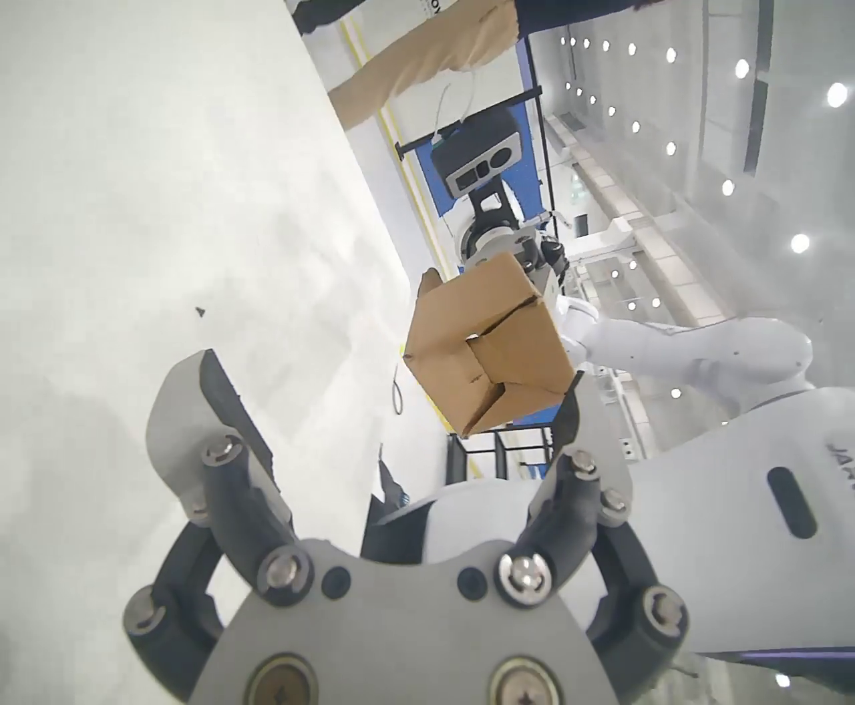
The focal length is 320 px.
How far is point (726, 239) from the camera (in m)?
4.102
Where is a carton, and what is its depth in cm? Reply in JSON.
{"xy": [485, 351], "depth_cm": 19.9}
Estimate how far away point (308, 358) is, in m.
0.353
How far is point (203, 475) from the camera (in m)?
0.073
